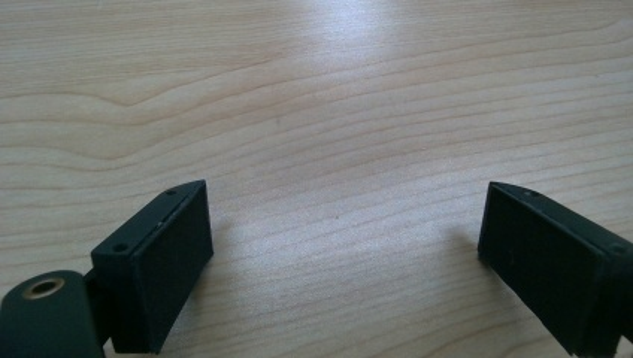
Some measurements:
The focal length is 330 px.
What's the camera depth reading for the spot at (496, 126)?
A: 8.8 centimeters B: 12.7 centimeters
B
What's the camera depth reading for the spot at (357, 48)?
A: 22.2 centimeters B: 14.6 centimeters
B
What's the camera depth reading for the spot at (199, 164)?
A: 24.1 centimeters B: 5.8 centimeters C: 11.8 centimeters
C
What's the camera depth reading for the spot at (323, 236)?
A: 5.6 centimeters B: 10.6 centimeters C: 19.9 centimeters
B
